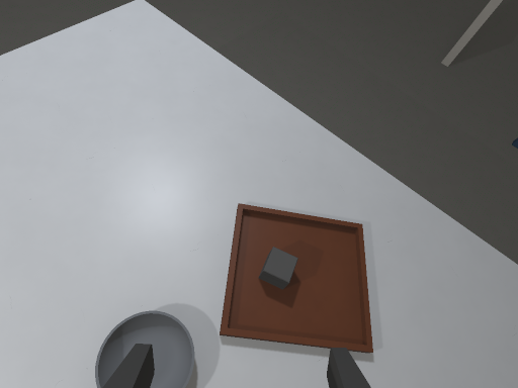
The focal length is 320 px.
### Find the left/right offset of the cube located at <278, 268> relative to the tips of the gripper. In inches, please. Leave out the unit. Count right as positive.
+1.4

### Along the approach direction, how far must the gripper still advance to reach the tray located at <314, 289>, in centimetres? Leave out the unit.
28.5

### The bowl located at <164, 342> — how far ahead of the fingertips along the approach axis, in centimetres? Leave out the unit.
20.8

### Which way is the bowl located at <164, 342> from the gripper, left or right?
left

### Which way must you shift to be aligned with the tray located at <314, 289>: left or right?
right

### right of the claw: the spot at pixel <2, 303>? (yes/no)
No

